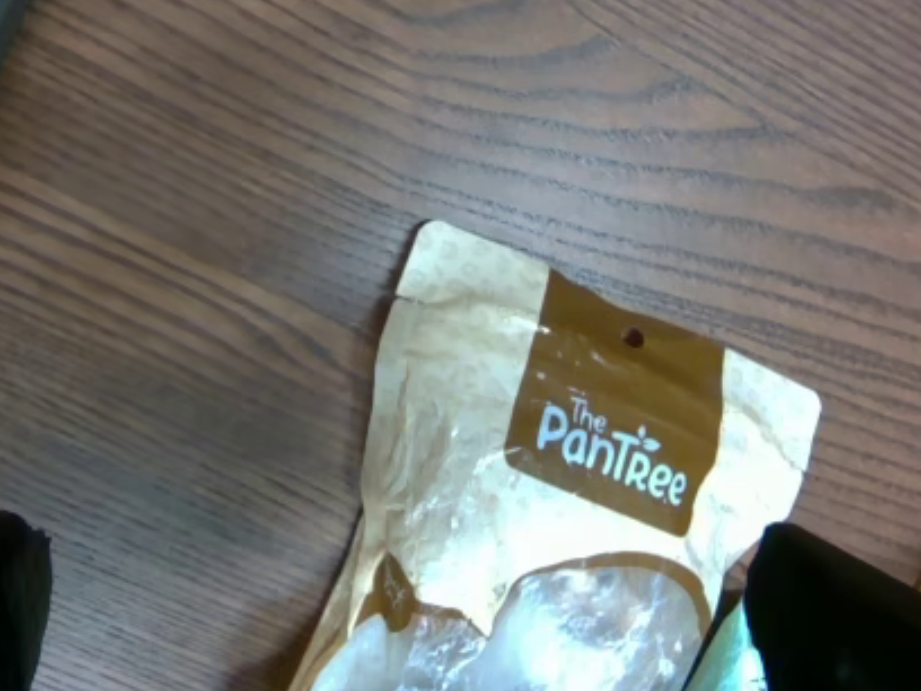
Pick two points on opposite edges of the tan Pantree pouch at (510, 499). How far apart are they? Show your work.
Real size ≈ 12.4 cm
Edges: (365, 461), (736, 559)
Apparent size = sqrt((736 - 365)^2 + (559 - 461)^2) = 384 px
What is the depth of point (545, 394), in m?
0.214
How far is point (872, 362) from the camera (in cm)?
25.5
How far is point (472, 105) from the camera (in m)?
0.234
